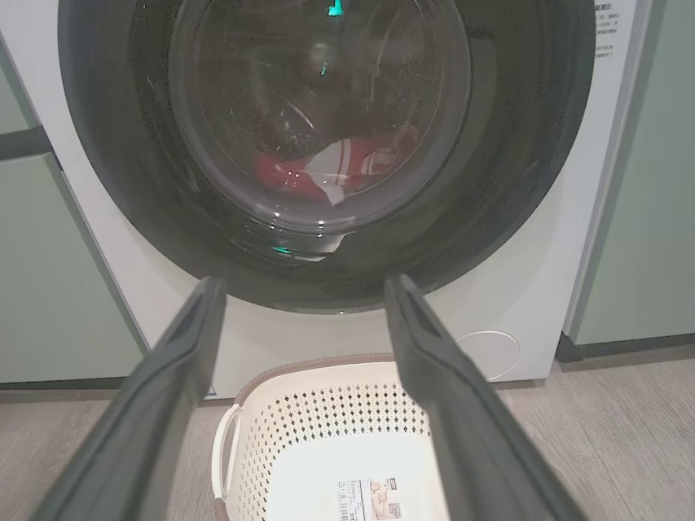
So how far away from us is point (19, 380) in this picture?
0.670 metres.
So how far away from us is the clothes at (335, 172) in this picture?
0.542 metres.
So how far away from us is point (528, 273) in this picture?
0.543 metres.
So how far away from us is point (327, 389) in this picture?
0.583 metres.
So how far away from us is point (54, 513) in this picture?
0.051 metres.
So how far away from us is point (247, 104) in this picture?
0.472 metres.
